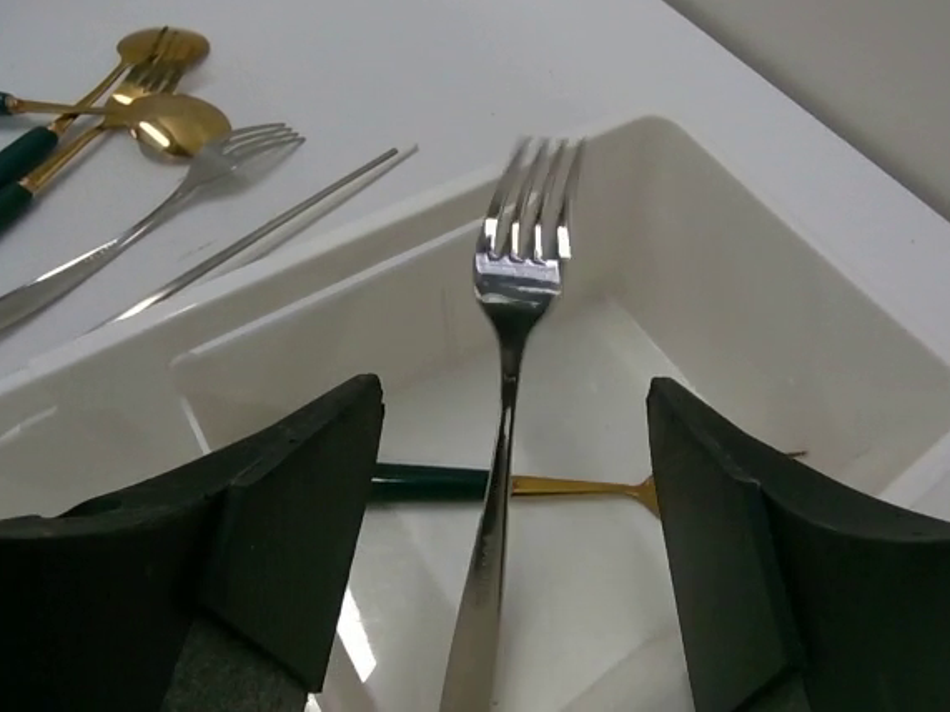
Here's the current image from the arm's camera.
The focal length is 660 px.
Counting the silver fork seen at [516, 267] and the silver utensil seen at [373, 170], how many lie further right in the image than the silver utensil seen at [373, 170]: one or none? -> one
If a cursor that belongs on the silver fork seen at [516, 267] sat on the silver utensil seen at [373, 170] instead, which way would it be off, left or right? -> left
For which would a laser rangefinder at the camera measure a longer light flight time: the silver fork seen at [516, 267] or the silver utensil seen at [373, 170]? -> the silver utensil
